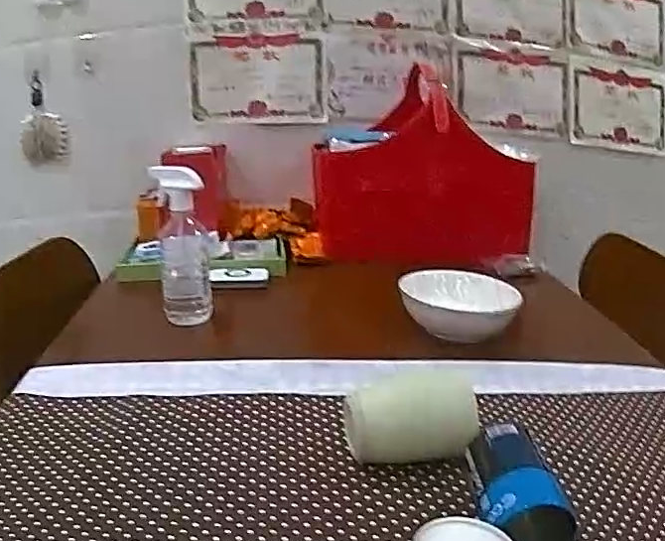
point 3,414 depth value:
57.5 cm.
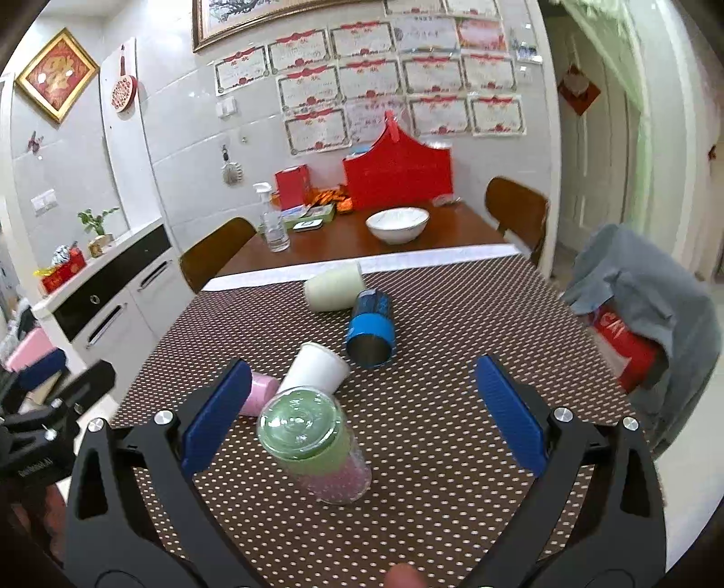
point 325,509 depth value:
21.5 cm.
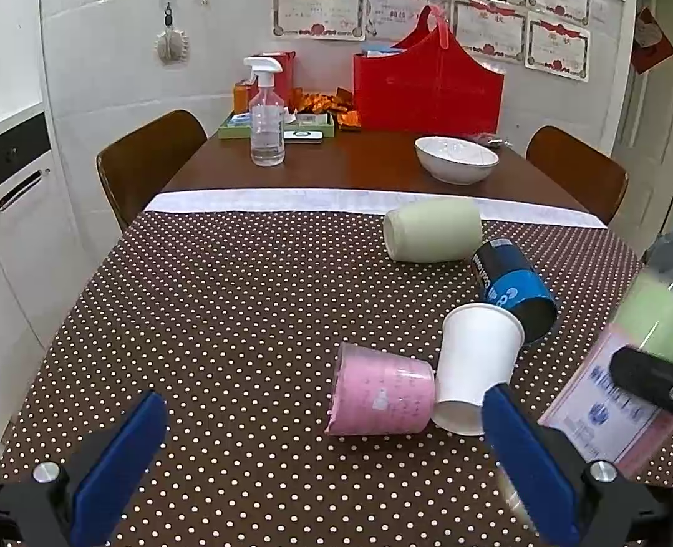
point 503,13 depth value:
94.4 cm.
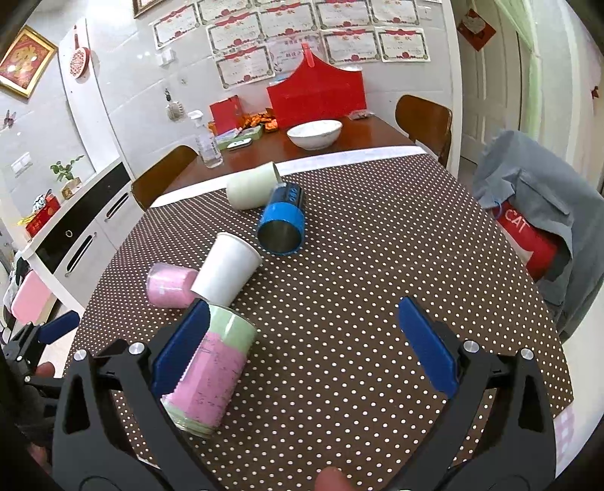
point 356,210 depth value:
39.0 cm.
